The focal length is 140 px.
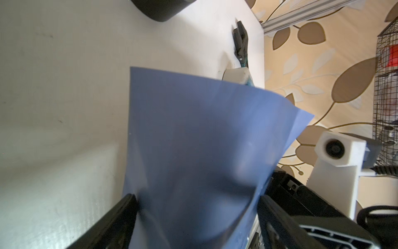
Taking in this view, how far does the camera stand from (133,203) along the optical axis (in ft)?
0.289

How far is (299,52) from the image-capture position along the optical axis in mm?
556

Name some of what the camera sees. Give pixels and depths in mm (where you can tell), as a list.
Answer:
- black wrench [241,41]: 349 mm
- paper [205,140]

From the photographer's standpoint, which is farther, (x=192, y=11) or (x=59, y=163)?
(x=192, y=11)

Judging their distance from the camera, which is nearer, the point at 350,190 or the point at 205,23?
the point at 350,190

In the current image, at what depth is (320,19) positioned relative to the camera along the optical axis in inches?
20.04

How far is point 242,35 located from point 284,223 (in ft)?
1.334

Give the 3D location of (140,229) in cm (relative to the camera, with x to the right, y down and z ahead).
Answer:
(-3.8, 6.4, 9.0)

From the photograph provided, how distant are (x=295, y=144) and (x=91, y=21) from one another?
71.8 cm

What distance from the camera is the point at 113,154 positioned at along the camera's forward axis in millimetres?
138

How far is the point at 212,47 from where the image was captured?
0.905 ft

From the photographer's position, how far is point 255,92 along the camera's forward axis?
6.5 centimetres

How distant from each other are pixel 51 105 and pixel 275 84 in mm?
702

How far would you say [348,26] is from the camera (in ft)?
1.537

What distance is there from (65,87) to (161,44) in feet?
0.375

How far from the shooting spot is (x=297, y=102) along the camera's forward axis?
0.578 meters

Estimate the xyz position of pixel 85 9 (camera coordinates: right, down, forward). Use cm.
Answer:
(-9.8, -9.3, 12.0)

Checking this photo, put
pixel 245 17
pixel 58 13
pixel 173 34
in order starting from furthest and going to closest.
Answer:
pixel 245 17 → pixel 173 34 → pixel 58 13
